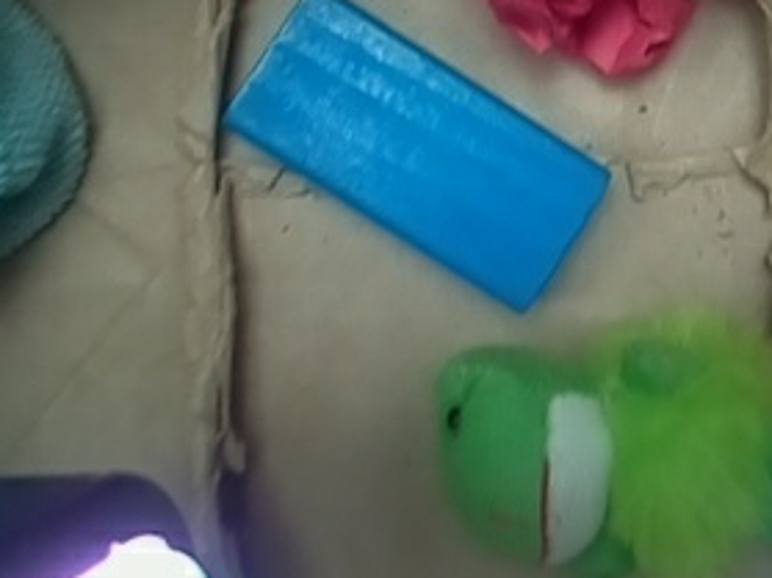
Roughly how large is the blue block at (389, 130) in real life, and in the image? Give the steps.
Physical size ~ 6.2 cm
Endpoints: (266, 50), (568, 246)
Apparent size = sqrt((568 - 266)**2 + (246 - 50)**2) = 360 px
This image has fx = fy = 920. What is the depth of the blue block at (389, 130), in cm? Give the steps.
Distance = focal length * physical size / apparent size = 920 * 6.2 / 360 = 15.8 cm
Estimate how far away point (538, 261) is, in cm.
16.0
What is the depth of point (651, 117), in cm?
17.7
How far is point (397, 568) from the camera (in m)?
0.172
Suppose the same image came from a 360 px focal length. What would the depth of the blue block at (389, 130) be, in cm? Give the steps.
Distance = focal length * physical size / apparent size = 360 * 6.2 / 360 = 6.2 cm
